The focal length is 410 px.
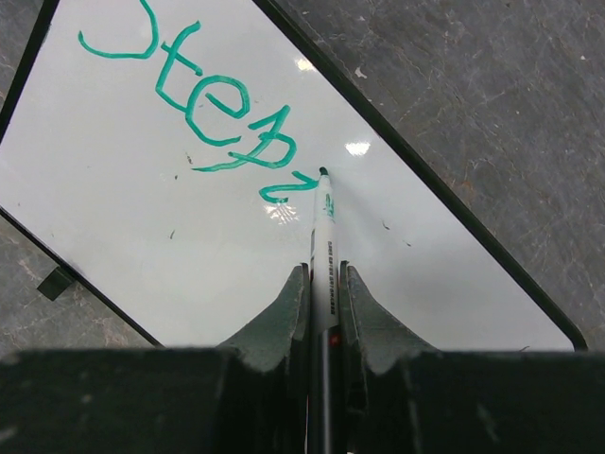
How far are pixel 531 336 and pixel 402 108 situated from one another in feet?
0.715

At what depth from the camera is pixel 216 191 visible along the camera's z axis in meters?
0.207

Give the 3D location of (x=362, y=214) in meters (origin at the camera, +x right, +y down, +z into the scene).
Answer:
(0.028, -0.006, 0.188)

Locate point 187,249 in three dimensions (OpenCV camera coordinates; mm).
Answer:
(-63, 12, 231)

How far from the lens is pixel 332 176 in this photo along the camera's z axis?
18.4cm

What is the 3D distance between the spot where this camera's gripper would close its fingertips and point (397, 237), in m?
0.053

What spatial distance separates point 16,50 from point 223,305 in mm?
226

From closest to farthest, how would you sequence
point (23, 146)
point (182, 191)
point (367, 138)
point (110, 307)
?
point (367, 138), point (182, 191), point (23, 146), point (110, 307)

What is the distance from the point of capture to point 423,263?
189 millimetres

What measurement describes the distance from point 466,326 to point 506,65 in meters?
0.278

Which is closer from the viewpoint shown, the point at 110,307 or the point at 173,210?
the point at 173,210

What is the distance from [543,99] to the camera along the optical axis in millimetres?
368

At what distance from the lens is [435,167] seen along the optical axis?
13.60 inches

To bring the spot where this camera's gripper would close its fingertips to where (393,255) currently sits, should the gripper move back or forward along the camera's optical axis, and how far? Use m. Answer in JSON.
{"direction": "forward", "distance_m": 0.043}

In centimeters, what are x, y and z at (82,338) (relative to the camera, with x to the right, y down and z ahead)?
(-15.2, 7.7, 29.4)

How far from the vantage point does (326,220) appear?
0.520 feet

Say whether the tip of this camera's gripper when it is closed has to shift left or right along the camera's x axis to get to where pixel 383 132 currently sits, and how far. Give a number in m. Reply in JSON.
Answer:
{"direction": "right", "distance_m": 0.025}

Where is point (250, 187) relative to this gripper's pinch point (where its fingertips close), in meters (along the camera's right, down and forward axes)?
(-0.034, -0.036, 0.051)

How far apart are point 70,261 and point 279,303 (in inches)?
8.38

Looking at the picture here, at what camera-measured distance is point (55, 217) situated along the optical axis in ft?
0.829

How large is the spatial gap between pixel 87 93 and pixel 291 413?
19.2cm

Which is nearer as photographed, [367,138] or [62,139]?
[367,138]

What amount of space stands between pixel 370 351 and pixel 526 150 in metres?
0.362

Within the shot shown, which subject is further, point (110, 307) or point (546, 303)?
point (110, 307)

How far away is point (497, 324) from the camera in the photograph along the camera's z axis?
7.52 inches

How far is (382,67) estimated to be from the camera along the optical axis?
0.338m

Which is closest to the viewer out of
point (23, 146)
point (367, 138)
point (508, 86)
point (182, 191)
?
point (367, 138)
